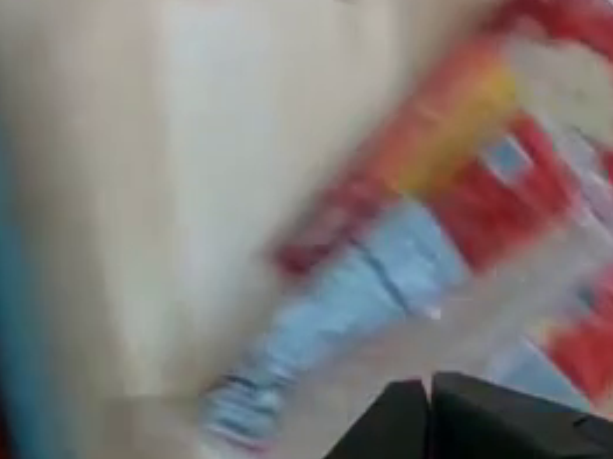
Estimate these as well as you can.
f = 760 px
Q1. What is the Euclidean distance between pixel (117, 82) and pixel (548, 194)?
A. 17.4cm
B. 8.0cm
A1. A

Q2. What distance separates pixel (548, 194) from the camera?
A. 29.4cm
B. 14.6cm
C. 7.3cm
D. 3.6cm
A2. A

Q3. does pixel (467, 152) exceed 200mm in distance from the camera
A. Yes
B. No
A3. A

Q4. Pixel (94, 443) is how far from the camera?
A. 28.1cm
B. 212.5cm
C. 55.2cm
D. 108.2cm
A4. A

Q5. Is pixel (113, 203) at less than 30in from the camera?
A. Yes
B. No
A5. A

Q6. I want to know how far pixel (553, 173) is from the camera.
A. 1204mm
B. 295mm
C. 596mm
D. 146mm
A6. B

